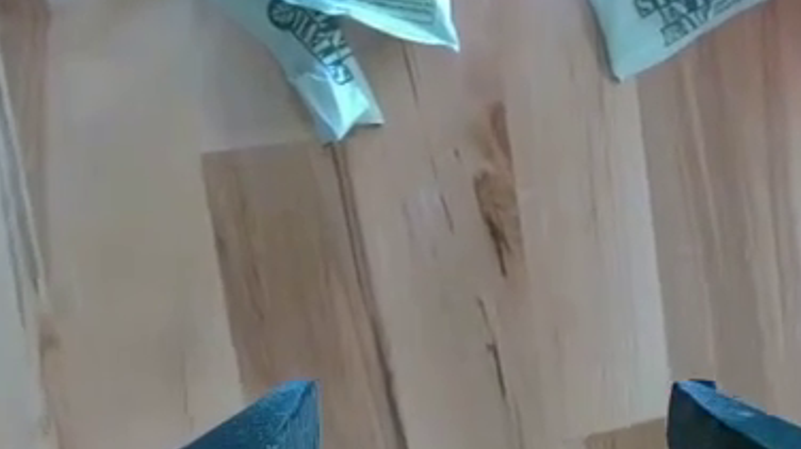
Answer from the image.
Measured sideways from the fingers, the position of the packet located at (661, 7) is 2.3 inches to the right.
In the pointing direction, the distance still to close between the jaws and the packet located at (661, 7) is 5.2 inches.
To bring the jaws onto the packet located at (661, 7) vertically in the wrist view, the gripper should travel 2.5 inches up.
